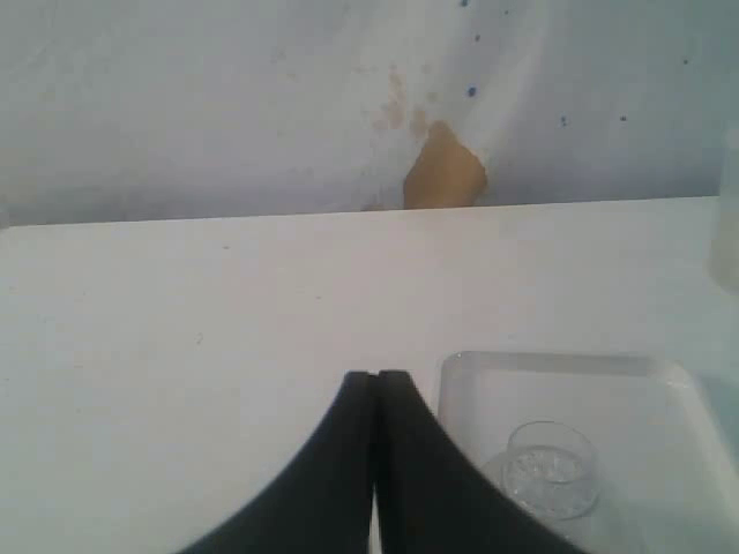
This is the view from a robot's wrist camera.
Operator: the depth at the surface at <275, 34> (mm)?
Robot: 606
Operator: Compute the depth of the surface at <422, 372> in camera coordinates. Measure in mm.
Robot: 423
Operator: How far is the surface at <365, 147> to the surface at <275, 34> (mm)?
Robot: 159
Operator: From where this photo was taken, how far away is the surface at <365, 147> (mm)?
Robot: 677
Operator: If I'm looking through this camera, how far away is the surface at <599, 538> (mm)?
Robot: 299
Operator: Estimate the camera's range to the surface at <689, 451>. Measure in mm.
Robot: 345
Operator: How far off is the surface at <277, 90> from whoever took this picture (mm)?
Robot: 640
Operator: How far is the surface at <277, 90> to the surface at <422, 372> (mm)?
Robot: 375
